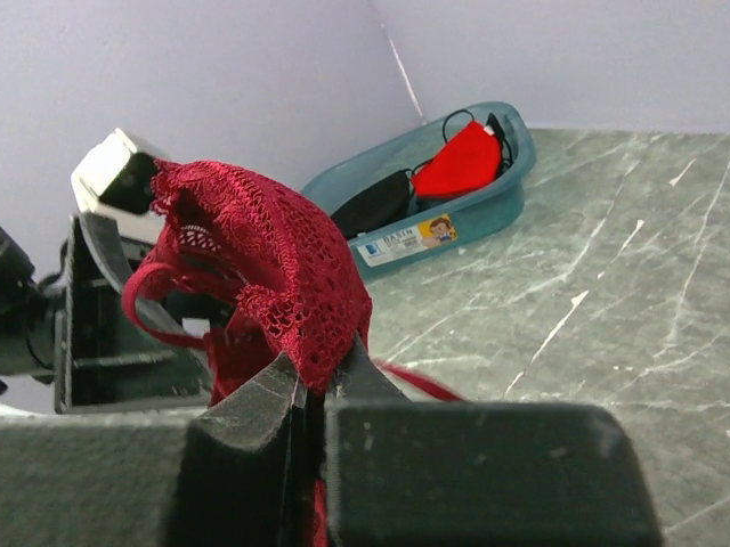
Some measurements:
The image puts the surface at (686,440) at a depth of 37cm.
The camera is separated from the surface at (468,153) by 71cm.
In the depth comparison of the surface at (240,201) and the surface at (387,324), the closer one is the surface at (240,201).
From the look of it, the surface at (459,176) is 70cm from the camera.
